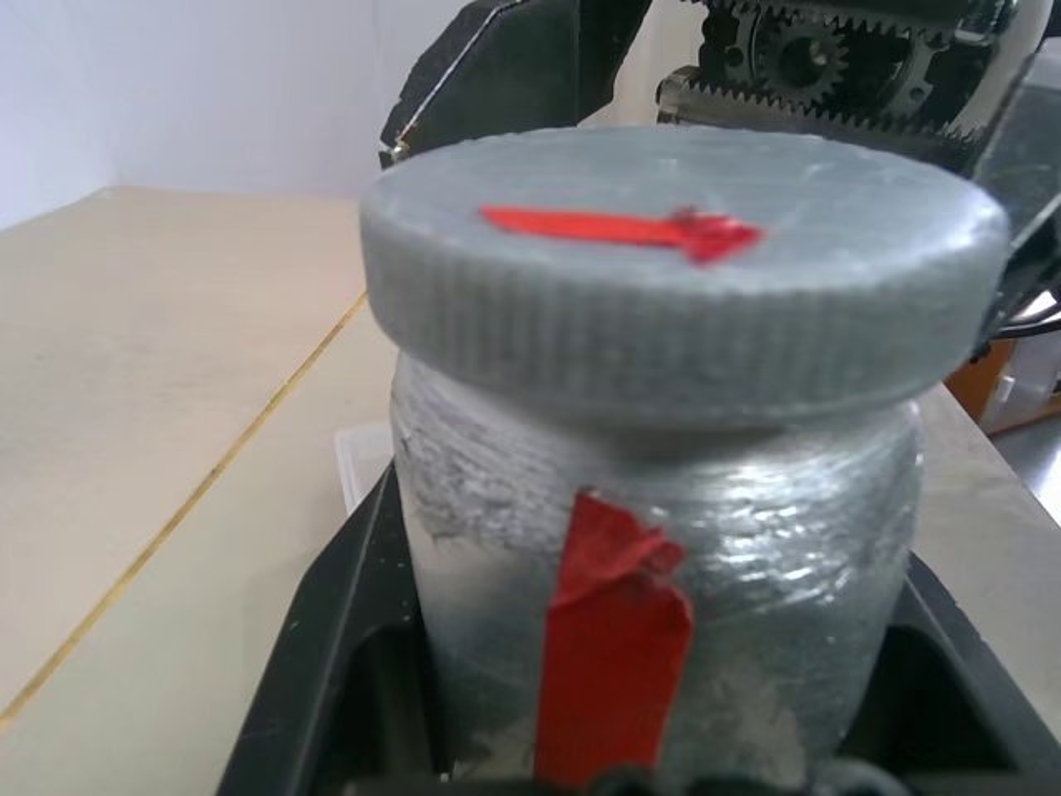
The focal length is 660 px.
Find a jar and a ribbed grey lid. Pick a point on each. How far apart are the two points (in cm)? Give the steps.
Jar: at (765, 493), depth ~ 5.6 cm
Ribbed grey lid: at (856, 305), depth ~ 5.0 cm
Gap across the image ~ 1.6 cm
Depth gap = 5.6 - 5.0 = 0.6 cm
Distance = sqrt(gap across the image**2 + depth gap**2) = sqrt(1.6**2 + 0.6**2) = 1.7 cm
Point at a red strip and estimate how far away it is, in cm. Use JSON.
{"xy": [617, 589], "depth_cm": 5.5}
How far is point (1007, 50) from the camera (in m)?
0.088
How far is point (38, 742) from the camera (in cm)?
18.5
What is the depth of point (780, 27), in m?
0.108
